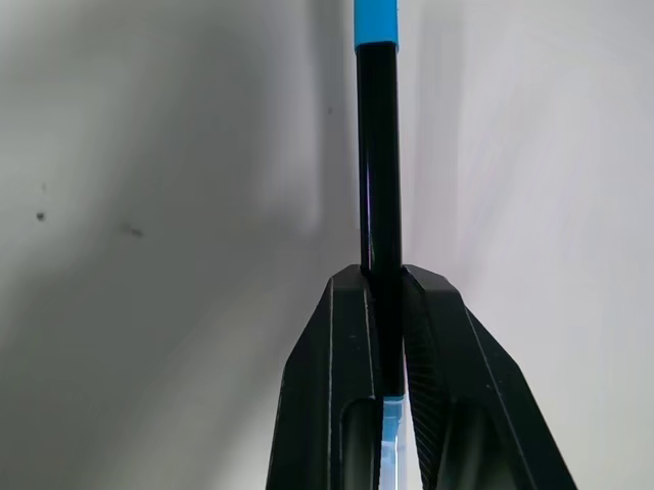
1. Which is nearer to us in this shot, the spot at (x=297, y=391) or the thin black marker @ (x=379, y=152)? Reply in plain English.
Between the spot at (x=297, y=391) and the thin black marker @ (x=379, y=152), the one more in the foreground is the spot at (x=297, y=391).
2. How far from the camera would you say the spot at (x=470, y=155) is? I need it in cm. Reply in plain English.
The distance from the camera to the spot at (x=470, y=155) is 14.6 cm.
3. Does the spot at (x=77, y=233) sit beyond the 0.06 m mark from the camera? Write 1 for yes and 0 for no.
1
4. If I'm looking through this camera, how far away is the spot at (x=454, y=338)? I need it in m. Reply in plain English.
Seen from the camera, the spot at (x=454, y=338) lies at a depth of 0.068 m.
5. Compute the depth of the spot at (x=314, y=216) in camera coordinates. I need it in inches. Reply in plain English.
The range from the camera to the spot at (x=314, y=216) is 5.3 in.
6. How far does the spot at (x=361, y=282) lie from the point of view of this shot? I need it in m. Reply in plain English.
The range from the camera to the spot at (x=361, y=282) is 0.083 m.
